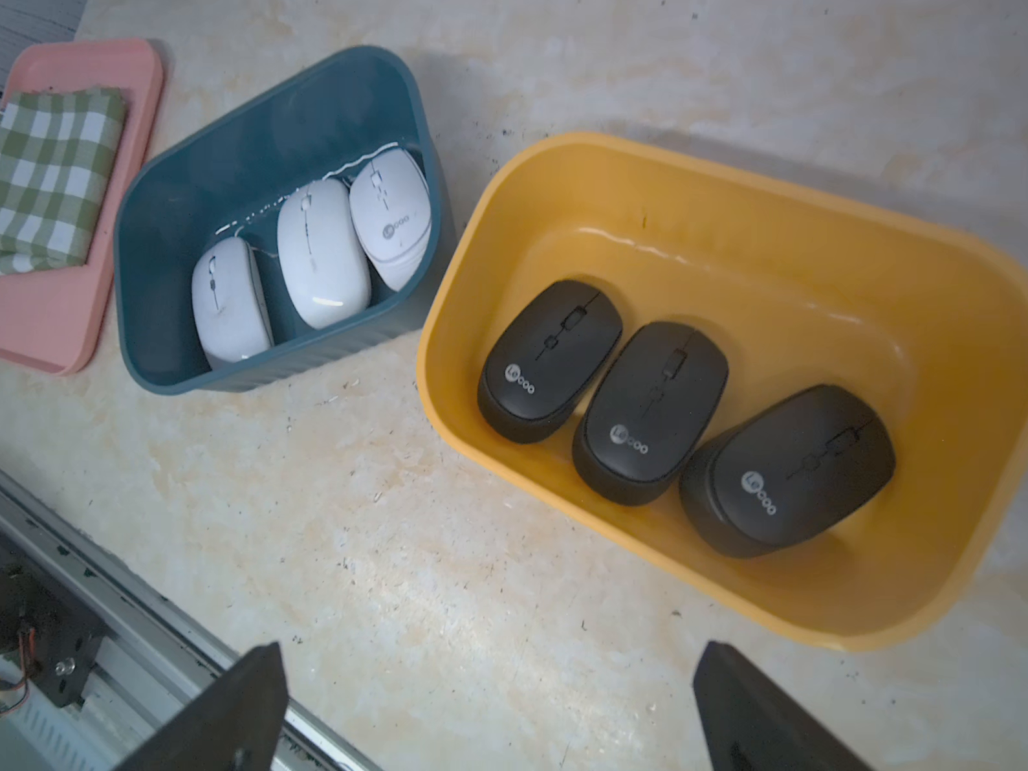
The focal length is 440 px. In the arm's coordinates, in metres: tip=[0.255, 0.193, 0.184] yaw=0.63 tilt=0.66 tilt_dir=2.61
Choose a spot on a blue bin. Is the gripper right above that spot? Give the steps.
Blue bin: pixel (258, 128)
Going straight down, the gripper lands at: (582, 532)
Error right in the picture ≈ -0.205 m
Error up in the picture ≈ 0.245 m
Picture right, in the arm's axes = (cos(yaw), sin(yaw)) = (cos(0.63), sin(0.63)) = (0.808, 0.589)
Picture up, in the arm's axes = (-sin(yaw), cos(yaw)) = (-0.589, 0.808)
Move = error right * picture right + error up * picture up = -0.205 * (0.808, 0.589) + 0.245 * (-0.589, 0.808) = (-0.310, 0.077) m
Goal = tip + move = (0.255, 0.193) + (-0.310, 0.077) = (-0.055, 0.270) m
Length of the move = sqrt((-0.310)^2 + 0.077^2) = 0.319 m
Lined up (within 0.02 m)? 0.319 >= 0.02, so no
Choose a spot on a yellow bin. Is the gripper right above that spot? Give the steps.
Yellow bin: pixel (823, 250)
Going straight down, the gripper lands at: (582, 532)
Error right in the picture ≈ 0.118 m
Error up in the picture ≈ 0.129 m
Picture right, in the arm's axes = (cos(yaw), sin(yaw)) = (cos(0.63), sin(0.63)) = (0.808, 0.589)
Picture up, in the arm's axes = (-sin(yaw), cos(yaw)) = (-0.589, 0.808)
Move = error right * picture right + error up * picture up = 0.118 * (0.808, 0.589) + 0.129 * (-0.589, 0.808) = (0.019, 0.174) m
Goal = tip + move = (0.255, 0.193) + (0.019, 0.174) = (0.274, 0.367) m
Length of the move = sqrt(0.019^2 + 0.174^2) = 0.175 m
Lined up (within 0.02 m)? 0.175 >= 0.02, so no
